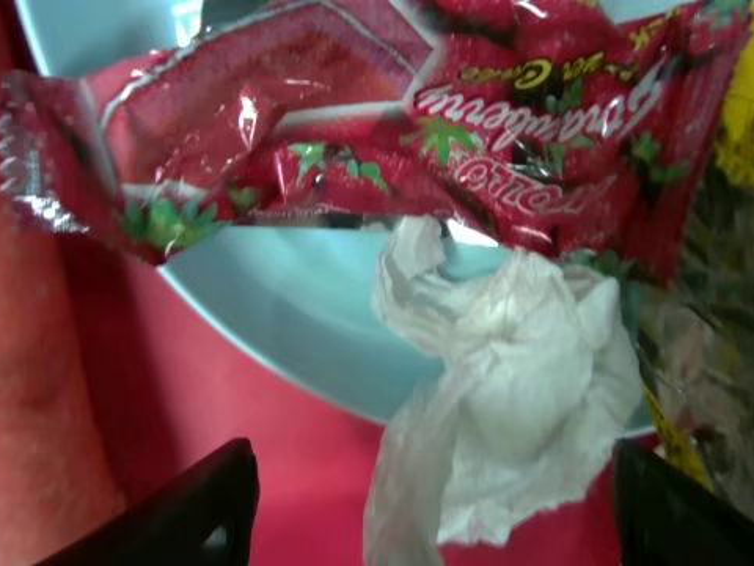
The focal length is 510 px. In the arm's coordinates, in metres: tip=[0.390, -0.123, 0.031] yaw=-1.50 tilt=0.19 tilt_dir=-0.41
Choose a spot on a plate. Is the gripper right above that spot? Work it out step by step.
Plate: pixel (275, 282)
Spot straight below the gripper: (433, 465)
Error right in the picture ≈ -0.032 m
Error up in the picture ≈ 0.029 m
Picture right, in the arm's axes = (cos(yaw), sin(yaw)) = (cos(-1.50), sin(-1.50)) = (0.071, -0.997)
Picture up, in the arm's axes = (-sin(yaw), cos(yaw)) = (0.997, 0.071)
Move = error right × picture right + error up × picture up = -0.032 × (0.071, -0.997) + 0.029 × (0.997, 0.071) = (0.027, 0.034) m
Target = tip + move = (0.390, -0.123) + (0.027, 0.034) = (0.417, -0.089) m
Length of the move = √(0.027² + 0.034²) = 0.043 m
Lined up (within 0.02 m)? 0.043 ≥ 0.02, so no
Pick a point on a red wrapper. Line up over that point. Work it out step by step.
Red wrapper: pixel (498, 117)
Spot straight below the gripper: (433, 465)
Error right in the picture ≈ 0.010 m
Error up in the picture ≈ 0.062 m
Picture right, in the arm's axes = (cos(yaw), sin(yaw)) = (cos(-1.50), sin(-1.50)) = (0.071, -0.997)
Picture up, in the arm's axes = (-sin(yaw), cos(yaw)) = (0.997, 0.071)
Move = error right × picture right + error up × picture up = 0.010 × (0.071, -0.997) + 0.062 × (0.997, 0.071) = (0.063, -0.006) m
Target = tip + move = (0.390, -0.123) + (0.063, -0.006) = (0.453, -0.129) m
Length of the move = √(0.063² + (-0.006)²) = 0.063 m
Lined up to begin with (within 0.02 m)? 0.063 ≥ 0.02, so no
